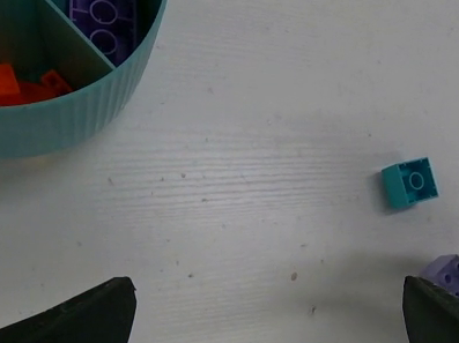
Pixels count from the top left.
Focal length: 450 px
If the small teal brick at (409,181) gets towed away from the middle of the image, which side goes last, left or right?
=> left
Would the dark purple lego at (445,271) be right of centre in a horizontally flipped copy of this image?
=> no
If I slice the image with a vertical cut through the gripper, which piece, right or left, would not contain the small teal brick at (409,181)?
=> left
